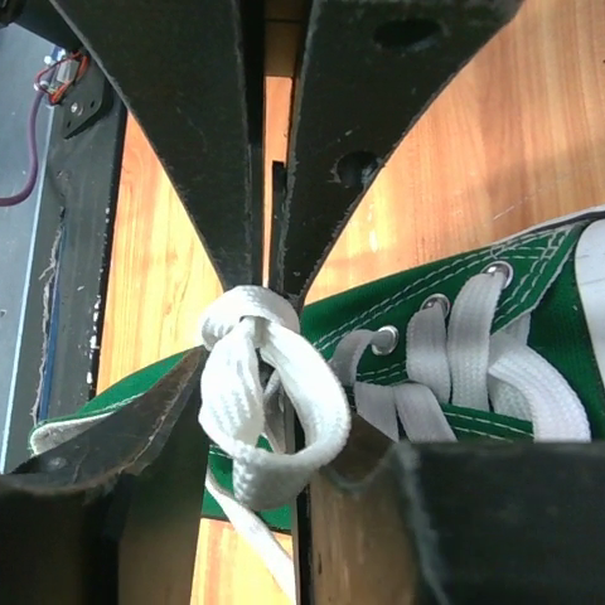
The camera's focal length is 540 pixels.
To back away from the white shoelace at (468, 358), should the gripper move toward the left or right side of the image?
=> left
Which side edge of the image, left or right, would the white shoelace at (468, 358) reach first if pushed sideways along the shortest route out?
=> right
